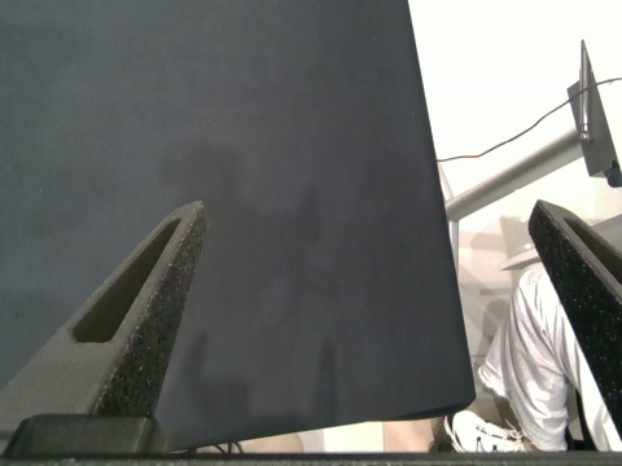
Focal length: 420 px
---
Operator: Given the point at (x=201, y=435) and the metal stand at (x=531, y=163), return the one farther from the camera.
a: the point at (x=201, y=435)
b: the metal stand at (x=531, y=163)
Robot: b
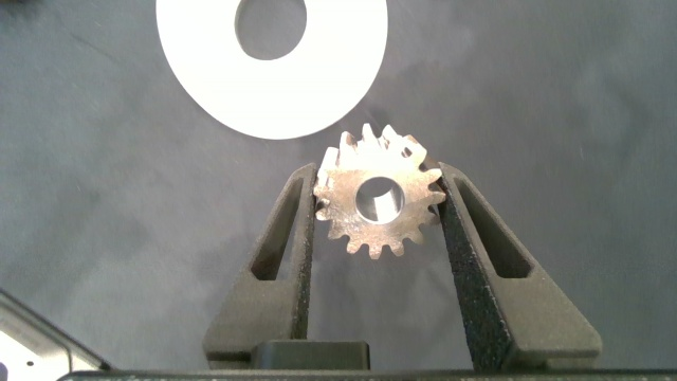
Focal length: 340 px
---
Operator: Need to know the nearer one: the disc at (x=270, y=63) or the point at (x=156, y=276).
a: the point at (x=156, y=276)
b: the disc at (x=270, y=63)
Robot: b
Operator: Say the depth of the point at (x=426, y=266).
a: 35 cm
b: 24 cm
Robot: b
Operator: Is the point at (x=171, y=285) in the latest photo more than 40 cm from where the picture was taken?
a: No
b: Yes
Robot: a
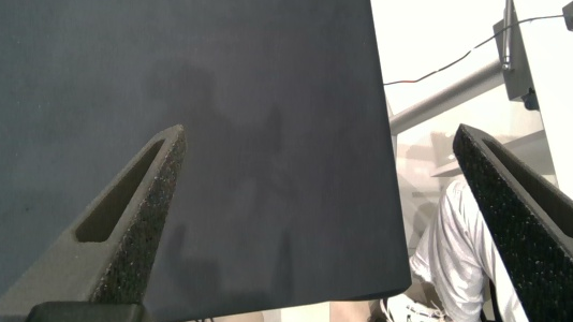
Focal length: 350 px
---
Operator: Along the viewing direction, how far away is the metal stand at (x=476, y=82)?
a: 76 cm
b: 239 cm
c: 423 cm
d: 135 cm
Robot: a
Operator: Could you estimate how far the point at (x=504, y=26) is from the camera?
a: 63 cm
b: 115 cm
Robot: a
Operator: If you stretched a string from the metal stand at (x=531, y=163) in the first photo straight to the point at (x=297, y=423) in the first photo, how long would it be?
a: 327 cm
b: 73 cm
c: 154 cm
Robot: b
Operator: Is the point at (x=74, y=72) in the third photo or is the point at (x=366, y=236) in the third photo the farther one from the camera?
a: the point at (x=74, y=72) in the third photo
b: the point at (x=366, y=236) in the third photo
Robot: b
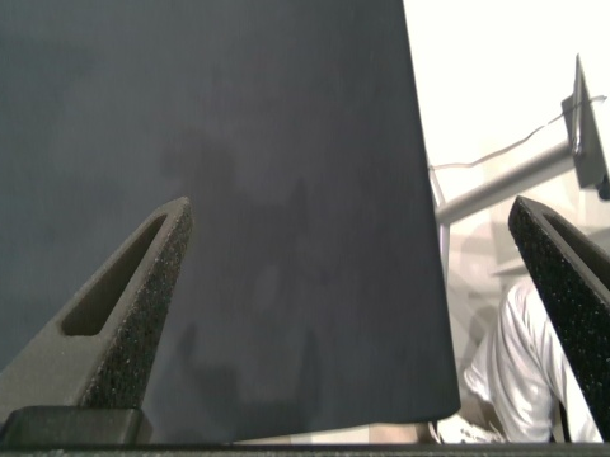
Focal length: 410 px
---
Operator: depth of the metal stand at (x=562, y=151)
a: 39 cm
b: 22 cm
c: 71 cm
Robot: c
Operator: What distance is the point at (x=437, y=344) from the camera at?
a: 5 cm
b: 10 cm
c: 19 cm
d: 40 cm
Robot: d
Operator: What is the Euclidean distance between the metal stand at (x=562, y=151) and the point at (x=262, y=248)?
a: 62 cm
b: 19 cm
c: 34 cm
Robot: a
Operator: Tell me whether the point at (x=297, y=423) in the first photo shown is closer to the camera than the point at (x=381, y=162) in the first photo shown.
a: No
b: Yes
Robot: b
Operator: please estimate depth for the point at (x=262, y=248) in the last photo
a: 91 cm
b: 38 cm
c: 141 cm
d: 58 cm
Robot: b
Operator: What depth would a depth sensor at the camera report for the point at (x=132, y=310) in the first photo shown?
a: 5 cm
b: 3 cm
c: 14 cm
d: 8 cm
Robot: d
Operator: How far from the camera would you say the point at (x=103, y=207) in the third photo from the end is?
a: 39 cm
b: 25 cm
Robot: b
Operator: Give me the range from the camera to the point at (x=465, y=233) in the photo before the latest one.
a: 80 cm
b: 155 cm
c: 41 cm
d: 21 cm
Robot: a
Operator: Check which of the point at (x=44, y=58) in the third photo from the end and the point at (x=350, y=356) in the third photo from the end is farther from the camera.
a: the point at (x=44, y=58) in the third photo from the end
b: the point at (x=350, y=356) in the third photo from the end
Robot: a
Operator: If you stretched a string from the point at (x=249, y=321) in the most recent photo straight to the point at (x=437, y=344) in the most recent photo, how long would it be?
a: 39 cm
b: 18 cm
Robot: b
